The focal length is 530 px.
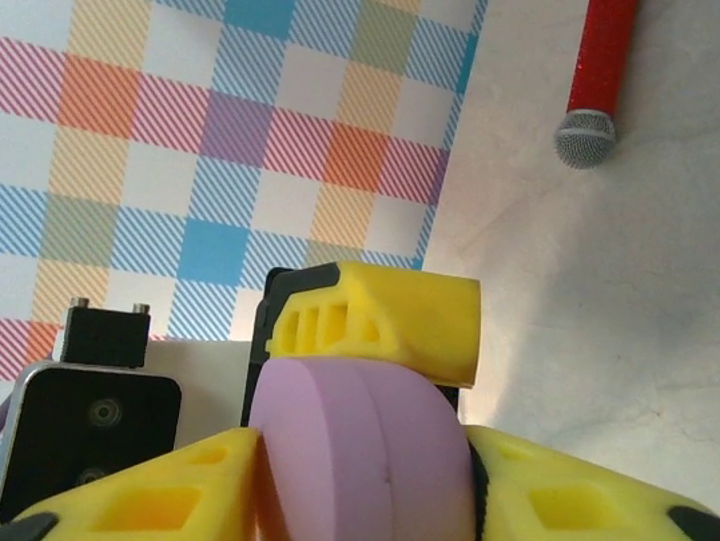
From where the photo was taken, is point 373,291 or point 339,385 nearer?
point 339,385

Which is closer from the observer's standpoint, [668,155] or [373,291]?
[373,291]

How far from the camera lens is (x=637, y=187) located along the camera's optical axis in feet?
1.417

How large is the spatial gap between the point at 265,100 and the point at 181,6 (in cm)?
15.5

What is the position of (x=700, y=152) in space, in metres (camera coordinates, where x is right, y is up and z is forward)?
(0.250, 0.086, 0.384)

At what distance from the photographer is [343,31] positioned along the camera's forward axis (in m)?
0.721

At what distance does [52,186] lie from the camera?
659 millimetres

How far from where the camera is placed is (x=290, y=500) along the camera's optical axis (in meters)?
0.076

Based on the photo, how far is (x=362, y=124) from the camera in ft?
2.490

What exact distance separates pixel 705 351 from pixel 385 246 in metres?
0.504

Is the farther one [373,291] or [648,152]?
[648,152]

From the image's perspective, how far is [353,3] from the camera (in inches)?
28.16

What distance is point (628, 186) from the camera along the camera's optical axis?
1.447 ft

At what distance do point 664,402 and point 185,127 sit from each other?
2.023 feet

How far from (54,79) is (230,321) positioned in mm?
387

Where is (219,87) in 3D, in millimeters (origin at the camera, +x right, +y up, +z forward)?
(-187, 244, 689)

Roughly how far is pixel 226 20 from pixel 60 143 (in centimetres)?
26.4

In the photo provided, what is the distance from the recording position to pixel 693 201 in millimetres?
384

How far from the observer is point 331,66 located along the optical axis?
2.383ft

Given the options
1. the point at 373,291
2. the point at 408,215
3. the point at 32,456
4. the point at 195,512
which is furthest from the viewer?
the point at 408,215

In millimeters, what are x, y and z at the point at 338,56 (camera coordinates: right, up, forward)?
(-30, 300, 726)

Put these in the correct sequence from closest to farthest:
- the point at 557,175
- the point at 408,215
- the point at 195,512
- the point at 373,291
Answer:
the point at 195,512 → the point at 373,291 → the point at 557,175 → the point at 408,215

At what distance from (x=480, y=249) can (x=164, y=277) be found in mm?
427
